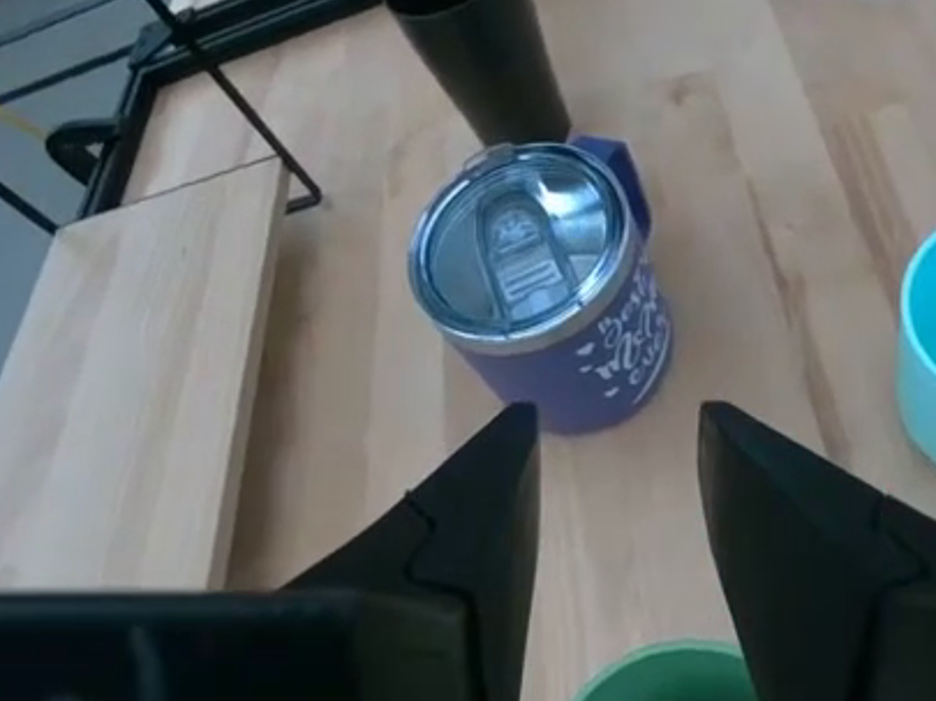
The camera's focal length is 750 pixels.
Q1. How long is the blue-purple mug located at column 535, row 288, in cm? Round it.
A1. 14 centimeters

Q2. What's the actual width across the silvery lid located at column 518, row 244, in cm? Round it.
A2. 10 centimeters

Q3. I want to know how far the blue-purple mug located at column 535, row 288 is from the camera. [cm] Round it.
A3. 31 centimeters

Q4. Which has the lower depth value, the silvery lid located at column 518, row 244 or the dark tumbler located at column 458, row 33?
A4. The silvery lid

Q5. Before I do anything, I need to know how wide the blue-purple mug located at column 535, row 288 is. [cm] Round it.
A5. 10 centimeters

